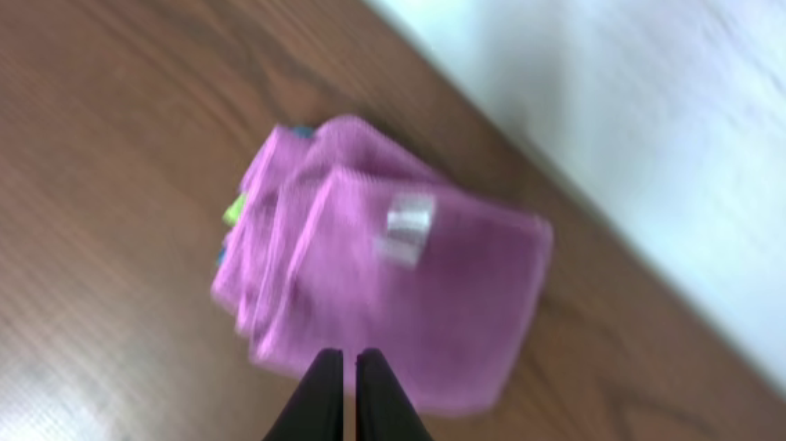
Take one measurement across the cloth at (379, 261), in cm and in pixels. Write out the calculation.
Actual span ≈ 15.9 cm
Endpoints: (239, 222), (534, 305)
Apparent span = √((534 − 239)² + (305 − 222)²) = 306 px
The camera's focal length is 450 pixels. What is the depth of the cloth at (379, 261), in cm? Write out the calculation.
Depth = focal length × actual span ÷ apparent span = 450 × 15.9 ÷ 306 = 23.4 cm
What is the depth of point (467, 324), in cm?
22.0
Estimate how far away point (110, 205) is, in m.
0.31
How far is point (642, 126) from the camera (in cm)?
32.5
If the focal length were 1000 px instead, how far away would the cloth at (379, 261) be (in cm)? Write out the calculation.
Depth = focal length × actual span ÷ apparent span = 1000 × 15.9 ÷ 306 = 52.0 cm
